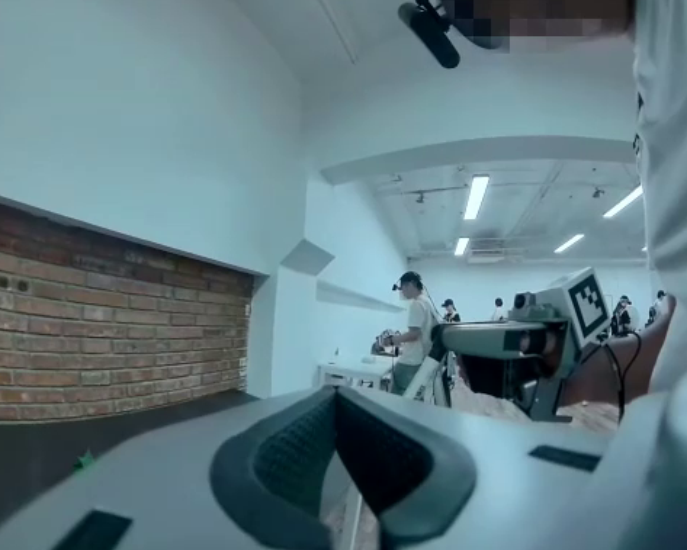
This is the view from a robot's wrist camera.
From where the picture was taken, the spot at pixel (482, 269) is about 4.97 metres away.
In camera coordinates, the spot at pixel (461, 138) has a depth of 1.01 metres.
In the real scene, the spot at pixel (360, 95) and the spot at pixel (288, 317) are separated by 1.61 metres, point to point.
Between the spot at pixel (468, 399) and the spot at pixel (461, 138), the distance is 3.39 metres.
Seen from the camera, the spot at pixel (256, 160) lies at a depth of 1.09 metres.
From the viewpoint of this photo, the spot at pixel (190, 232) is 0.76 metres away.
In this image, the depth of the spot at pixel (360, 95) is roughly 1.32 metres.
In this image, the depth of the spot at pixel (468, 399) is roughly 2.80 metres.
